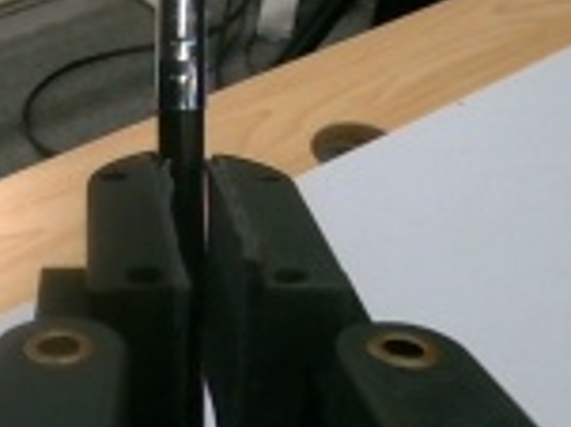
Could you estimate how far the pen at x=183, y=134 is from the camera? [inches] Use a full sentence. The camera sees the pen at x=183, y=134 at a depth of 4.4 inches.
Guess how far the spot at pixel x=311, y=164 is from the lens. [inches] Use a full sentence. In camera coordinates, the spot at pixel x=311, y=164 has a depth of 17.9 inches.
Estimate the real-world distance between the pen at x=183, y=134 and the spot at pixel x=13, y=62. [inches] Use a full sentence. The distance of the pen at x=183, y=134 from the spot at pixel x=13, y=62 is about 64.5 inches.
